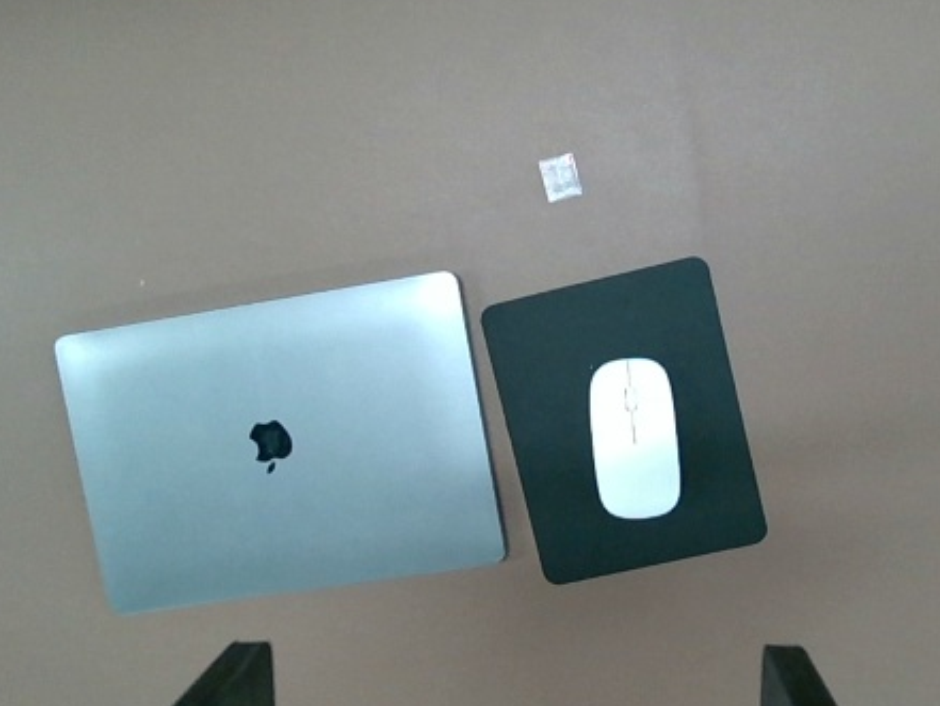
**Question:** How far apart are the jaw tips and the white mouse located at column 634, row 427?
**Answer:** 41.0 centimetres

